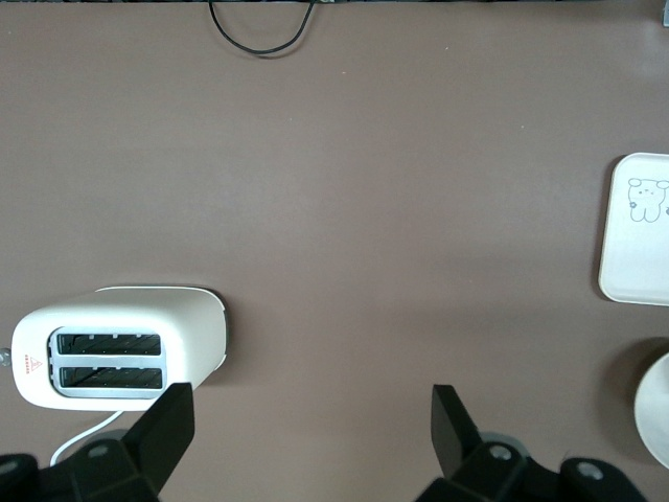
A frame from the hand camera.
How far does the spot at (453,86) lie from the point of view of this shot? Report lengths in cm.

~60.0cm

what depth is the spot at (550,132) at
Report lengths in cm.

~60.0cm

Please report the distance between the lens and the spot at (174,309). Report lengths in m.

~0.497m

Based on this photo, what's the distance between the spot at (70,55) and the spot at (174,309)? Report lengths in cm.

~44.3cm

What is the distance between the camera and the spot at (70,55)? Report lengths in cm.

~61.6cm

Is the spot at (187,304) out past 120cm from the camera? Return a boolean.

false

